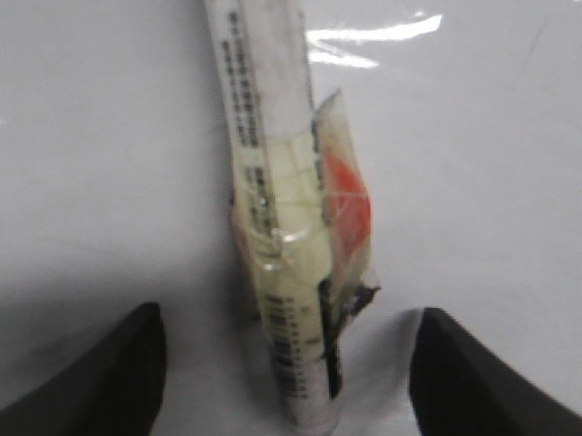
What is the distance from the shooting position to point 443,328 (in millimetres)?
102

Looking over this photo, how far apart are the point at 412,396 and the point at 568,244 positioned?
0.054 meters

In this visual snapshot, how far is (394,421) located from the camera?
14.2 cm

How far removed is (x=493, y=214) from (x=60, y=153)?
0.317 feet

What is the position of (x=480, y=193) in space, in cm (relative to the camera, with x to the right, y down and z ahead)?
(4.4, -0.6, 11.8)

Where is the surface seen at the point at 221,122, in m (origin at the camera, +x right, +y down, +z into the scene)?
(-0.014, -0.020, 0.105)

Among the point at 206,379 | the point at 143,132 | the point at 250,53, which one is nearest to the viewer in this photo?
the point at 250,53

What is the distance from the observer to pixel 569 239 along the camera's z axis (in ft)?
0.412

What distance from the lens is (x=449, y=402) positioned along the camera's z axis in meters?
0.095

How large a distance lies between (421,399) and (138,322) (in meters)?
0.061

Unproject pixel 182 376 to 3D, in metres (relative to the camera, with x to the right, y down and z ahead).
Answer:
(-0.027, 0.039, 0.128)

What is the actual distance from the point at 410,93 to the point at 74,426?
0.085 m

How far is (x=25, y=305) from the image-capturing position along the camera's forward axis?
0.116m

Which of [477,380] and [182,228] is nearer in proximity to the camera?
[477,380]

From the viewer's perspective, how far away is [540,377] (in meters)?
0.142

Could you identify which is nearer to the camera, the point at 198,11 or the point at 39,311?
the point at 198,11

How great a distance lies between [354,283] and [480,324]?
0.145 feet

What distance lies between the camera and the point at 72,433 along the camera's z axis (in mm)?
68

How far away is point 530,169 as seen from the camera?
117mm

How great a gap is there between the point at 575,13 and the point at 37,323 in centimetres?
13.4

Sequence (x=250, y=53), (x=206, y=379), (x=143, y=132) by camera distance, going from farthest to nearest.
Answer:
(x=206, y=379) > (x=143, y=132) > (x=250, y=53)

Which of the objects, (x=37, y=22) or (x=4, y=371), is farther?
(x=4, y=371)

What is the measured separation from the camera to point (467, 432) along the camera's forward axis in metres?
0.088
